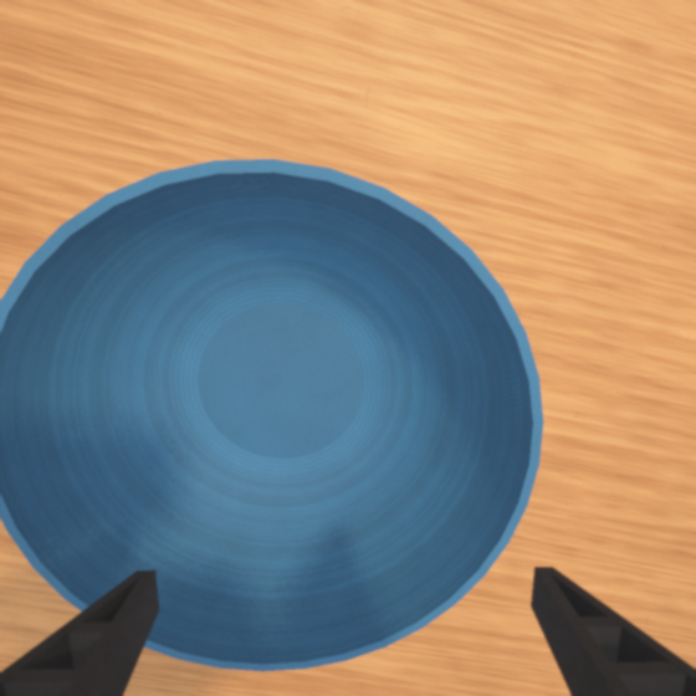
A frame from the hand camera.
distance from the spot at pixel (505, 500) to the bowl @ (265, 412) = 0.092m
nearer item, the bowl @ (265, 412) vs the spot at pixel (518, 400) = the spot at pixel (518, 400)
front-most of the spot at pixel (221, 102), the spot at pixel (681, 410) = the spot at pixel (221, 102)
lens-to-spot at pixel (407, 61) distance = 0.170m
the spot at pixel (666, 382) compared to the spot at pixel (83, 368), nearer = the spot at pixel (83, 368)
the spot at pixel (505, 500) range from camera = 0.160m
